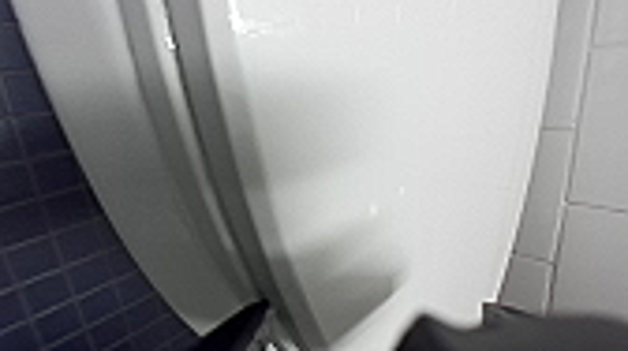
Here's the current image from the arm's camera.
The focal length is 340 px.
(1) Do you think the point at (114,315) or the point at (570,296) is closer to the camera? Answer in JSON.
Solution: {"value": "point at (570,296)"}
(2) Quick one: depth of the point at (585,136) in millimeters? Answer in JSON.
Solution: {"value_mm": 333}
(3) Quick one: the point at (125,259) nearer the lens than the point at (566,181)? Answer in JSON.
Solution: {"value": false}
